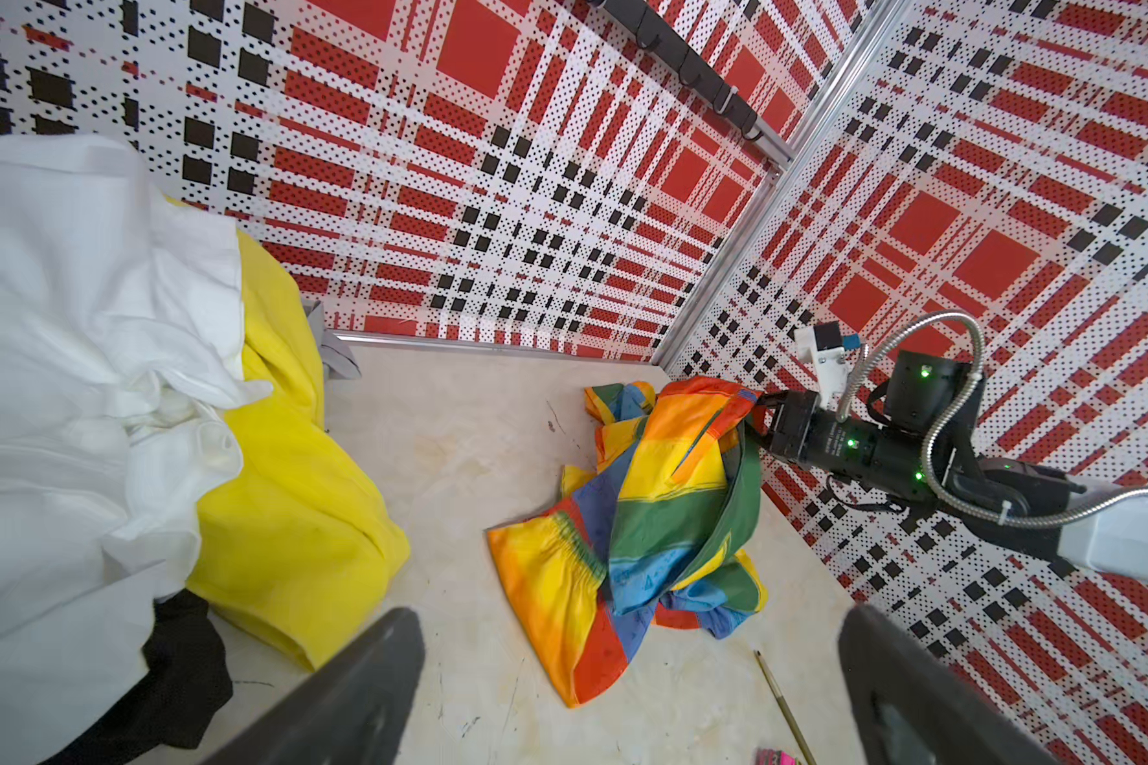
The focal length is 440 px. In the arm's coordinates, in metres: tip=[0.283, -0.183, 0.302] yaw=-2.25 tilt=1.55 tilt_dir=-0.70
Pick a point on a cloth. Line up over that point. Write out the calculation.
Cloth: pixel (646, 512)
Going straight down, the gripper lands: below the image
Offset right in the image ≈ 0.114 m
Offset up in the image ≈ 0.247 m
Image right, in the arm's axes = (cos(yaw), sin(yaw)) = (cos(-2.25), sin(-2.25)) = (-0.628, -0.778)
Image up, in the arm's axes = (-sin(yaw), cos(yaw)) = (0.778, -0.628)
Move = offset right * image right + offset up * image up = 0.114 * (-0.628, -0.778) + 0.247 * (0.778, -0.628) = (0.121, -0.244) m
Goal = tip + move = (0.283, -0.183) + (0.121, -0.244) = (0.404, -0.427) m
Distance to move = sqrt(0.121^2 + (-0.244)^2) = 0.272 m
Already lined up (within 0.02 m)? 0.272 >= 0.02, so no
